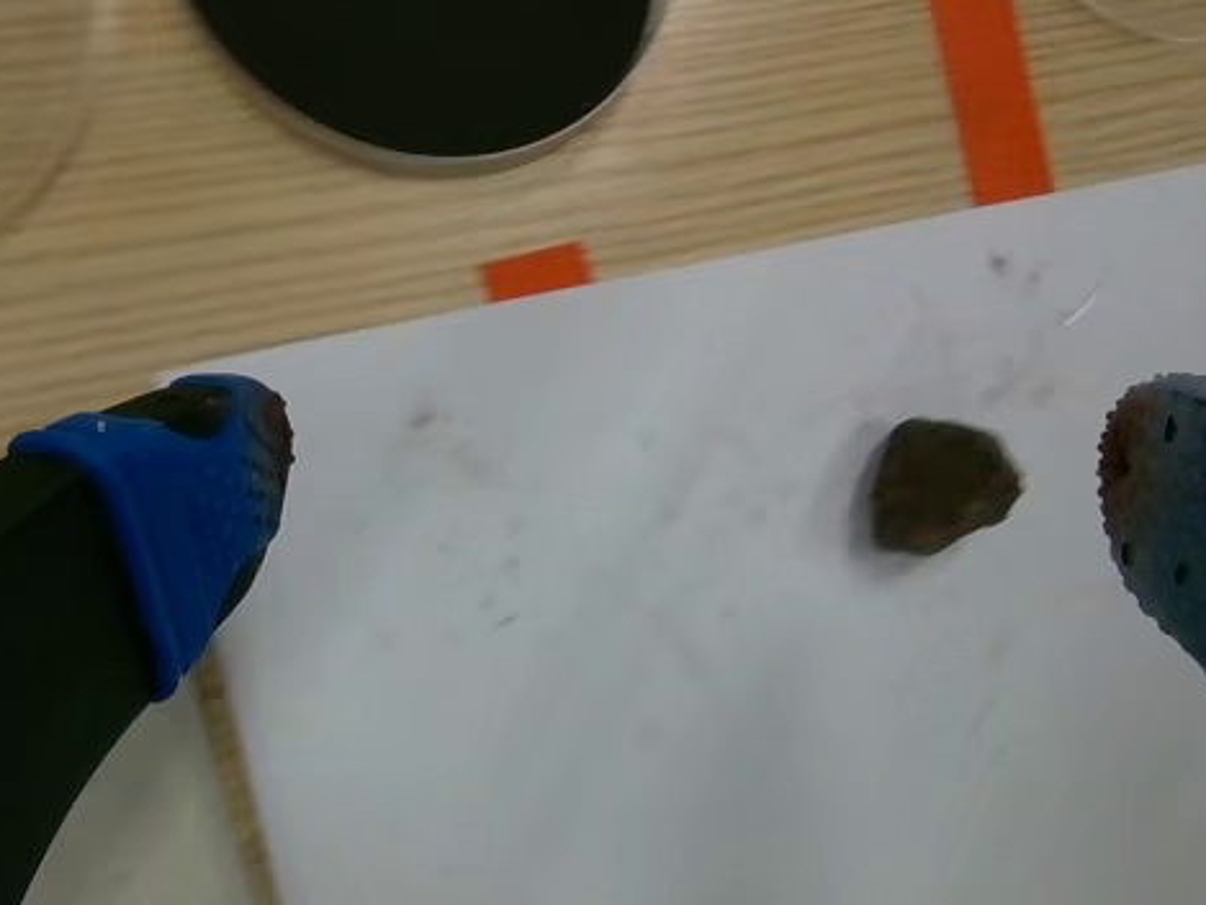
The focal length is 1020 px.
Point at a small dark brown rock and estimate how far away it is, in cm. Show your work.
Pixel: (947, 482)
Edge pixels: (878, 478), (1014, 503)
Size in pixels = sqrt((1014 - 878)^2 + (503 - 478)^2) = 138 px
Real size ≈ 2.5 cm
Depth = focal length * real size / size in pixels = 1020 * 2.5 / 138 = 18.5 cm
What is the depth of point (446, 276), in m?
0.182
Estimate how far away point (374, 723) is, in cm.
17.4
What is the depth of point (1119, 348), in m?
0.213
